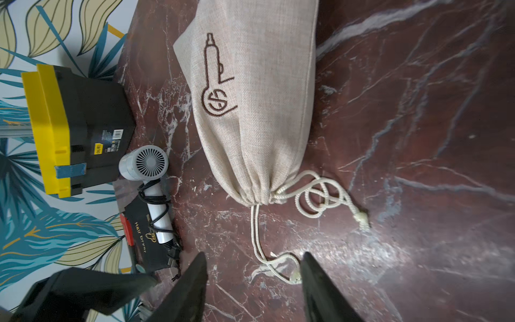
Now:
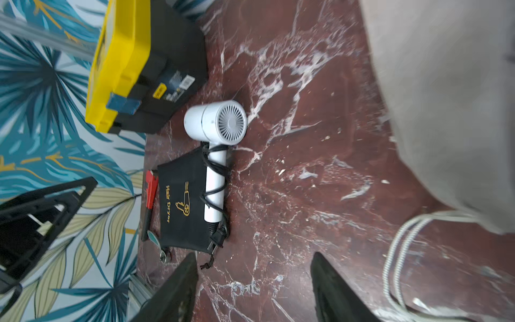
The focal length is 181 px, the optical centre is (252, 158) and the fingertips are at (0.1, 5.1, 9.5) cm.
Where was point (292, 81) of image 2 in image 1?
[181, 117]
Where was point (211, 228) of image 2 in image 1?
[167, 247]
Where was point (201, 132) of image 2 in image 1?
[131, 177]
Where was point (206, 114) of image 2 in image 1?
[128, 163]
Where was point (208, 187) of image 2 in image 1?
[153, 217]
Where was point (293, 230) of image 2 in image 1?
[211, 230]
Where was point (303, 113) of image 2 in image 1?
[193, 141]
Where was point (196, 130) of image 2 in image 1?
[127, 176]
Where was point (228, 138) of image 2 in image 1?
[152, 175]
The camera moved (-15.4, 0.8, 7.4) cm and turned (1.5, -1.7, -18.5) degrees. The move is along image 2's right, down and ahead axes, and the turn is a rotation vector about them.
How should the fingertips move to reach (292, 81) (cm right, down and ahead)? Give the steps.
In image 1: (181, 117)
Lens distortion: small
With the camera's turn undone = (181, 117) rotated by (-1.5, 1.7, 18.5) degrees = (203, 103)
Disparity in x = 203 - 292 = -89 px
Pixels from centre = 203 - 252 = -49 px
Depth = (focal length * move right - pixels from centre * move ahead) / disparity = (181 * (-15.4) - (-49) * 7.4) / (-89) = (-2787.4 - (-362.6)) / (-89) = -2424.8 / (-89) = 27.2 cm
Right of the camera: about 6.0 cm
Down from the camera: about -10.8 cm
Offset = (right, down, depth) - fingertips = (6.0, -10.8, 27.2) - (0.1, 5.1, 9.5) = (5.9, -15.9, 17.7) cm
Between the fingers? no
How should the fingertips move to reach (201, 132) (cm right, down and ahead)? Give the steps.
In image 1: (131, 177)
Lens distortion: small
With the camera's turn undone = (131, 177) rotated by (-1.5, 1.7, 18.5) degrees = (138, 143)
Disparity in x = 138 - 201 = -63 px
Pixels from centre = 138 - 252 = -114 px
Depth = (focal length * move right - pixels from centre * move ahead) / disparity = (181 * (-15.4) - (-114) * 7.4) / (-63) = (-2787.4 - (-843.6)) / (-63) = -1943.8 / (-63) = 30.9 cm
Right of the camera: about -8.8 cm
Down from the camera: about -4.1 cm
Offset = (right, down, depth) - fingertips = (-8.8, -4.1, 30.9) - (0.1, 5.1, 9.5) = (-8.9, -9.2, 21.4) cm
Between the fingers? no
